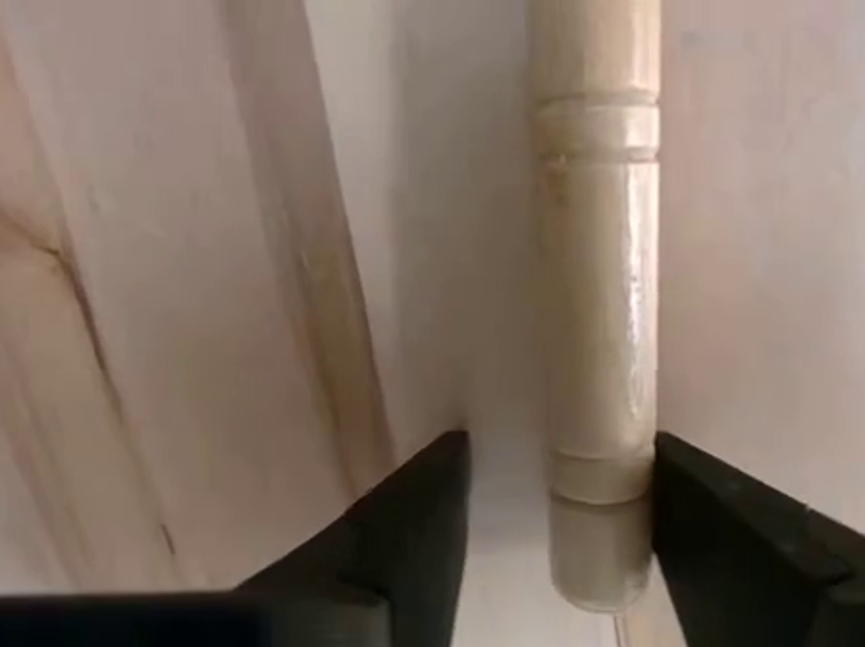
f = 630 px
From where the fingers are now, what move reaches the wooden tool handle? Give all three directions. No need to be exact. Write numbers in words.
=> Right: zero centimetres, up: three centimetres, back: two centimetres.
